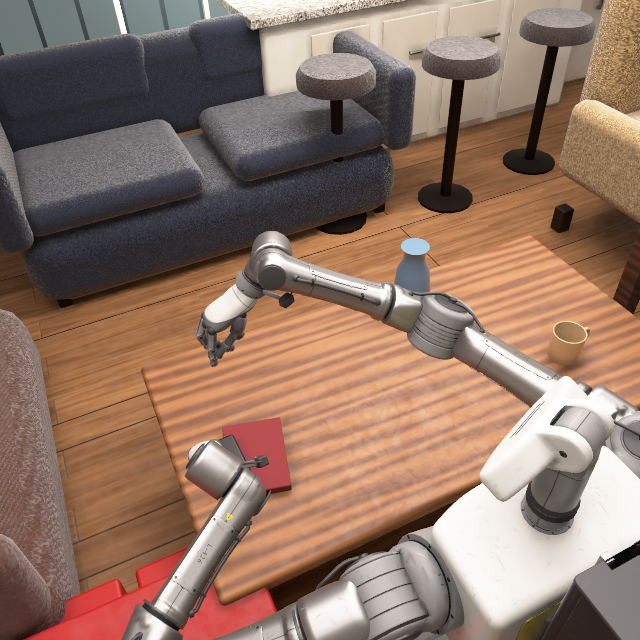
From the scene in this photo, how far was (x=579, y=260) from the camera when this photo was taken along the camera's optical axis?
2888 millimetres

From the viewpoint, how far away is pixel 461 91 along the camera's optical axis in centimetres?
290.5

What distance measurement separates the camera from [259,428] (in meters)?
1.645

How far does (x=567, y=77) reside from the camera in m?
4.354

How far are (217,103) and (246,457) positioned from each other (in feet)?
7.187

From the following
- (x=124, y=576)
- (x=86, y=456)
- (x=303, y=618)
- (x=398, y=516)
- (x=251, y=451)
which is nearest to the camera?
(x=303, y=618)

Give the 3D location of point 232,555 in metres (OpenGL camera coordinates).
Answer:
(-0.204, -0.548, -1.412)

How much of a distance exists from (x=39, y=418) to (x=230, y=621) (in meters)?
1.034

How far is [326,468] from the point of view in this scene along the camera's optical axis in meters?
1.574

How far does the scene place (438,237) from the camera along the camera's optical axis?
3070mm

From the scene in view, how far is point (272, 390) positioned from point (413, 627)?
1048 mm

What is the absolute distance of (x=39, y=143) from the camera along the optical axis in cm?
289.9

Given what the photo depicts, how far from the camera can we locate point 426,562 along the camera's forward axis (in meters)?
0.807

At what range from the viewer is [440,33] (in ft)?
11.193

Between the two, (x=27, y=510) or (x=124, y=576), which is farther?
(x=124, y=576)

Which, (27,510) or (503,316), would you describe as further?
(503,316)

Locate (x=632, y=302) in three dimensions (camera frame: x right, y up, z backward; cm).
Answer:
(106.9, 6.0, -207.5)

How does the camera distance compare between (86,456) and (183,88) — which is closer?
(86,456)

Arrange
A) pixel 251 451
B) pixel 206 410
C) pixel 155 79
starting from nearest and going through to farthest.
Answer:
pixel 251 451
pixel 206 410
pixel 155 79

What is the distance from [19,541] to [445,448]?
1134mm

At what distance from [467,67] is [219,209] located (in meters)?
1.273

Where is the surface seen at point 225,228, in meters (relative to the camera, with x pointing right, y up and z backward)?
(-0.442, 0.428, -2.841)

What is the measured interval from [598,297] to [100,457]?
5.934ft
